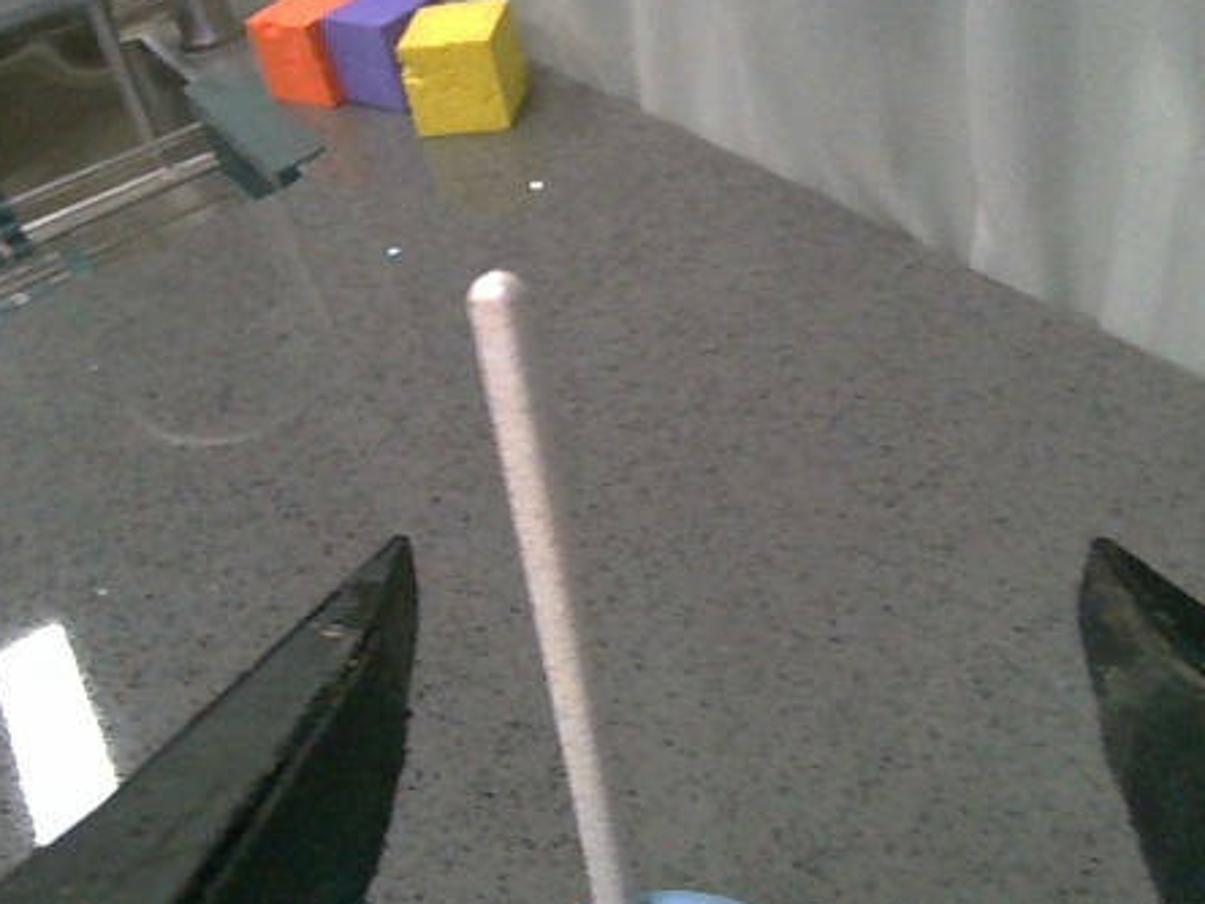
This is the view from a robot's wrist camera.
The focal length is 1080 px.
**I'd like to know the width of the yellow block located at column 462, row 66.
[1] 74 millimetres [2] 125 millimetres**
1

